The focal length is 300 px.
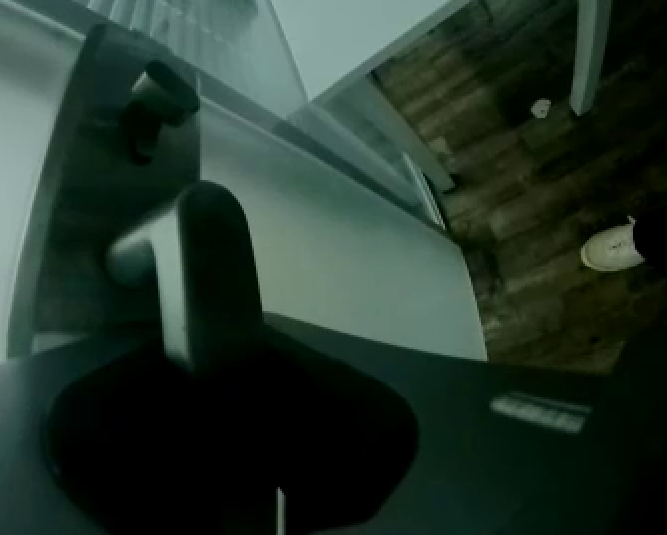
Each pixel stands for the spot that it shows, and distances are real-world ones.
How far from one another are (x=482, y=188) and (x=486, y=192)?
1.8 cm

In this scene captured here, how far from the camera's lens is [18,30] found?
75 mm

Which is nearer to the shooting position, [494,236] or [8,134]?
[8,134]

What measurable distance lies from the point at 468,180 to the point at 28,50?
111.0cm

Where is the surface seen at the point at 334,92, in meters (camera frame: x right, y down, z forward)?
(0.015, -0.240, 0.385)

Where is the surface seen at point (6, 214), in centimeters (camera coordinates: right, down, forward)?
(-15.0, -1.3, 8.7)

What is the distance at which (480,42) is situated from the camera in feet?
3.066

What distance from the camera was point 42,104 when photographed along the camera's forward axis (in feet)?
0.326

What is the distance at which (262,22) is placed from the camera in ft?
1.313

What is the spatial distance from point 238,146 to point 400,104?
105.5 centimetres

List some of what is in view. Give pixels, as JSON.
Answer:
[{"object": "handle", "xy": [204, 274]}]

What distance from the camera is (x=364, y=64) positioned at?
35.3 cm

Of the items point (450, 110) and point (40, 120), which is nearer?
point (40, 120)

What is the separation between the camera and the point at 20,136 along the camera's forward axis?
0.091m

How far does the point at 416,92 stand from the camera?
106.9 centimetres

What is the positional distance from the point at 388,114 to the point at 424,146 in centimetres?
19.6

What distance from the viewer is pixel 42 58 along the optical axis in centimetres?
9.3

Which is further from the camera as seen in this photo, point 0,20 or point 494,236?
point 494,236
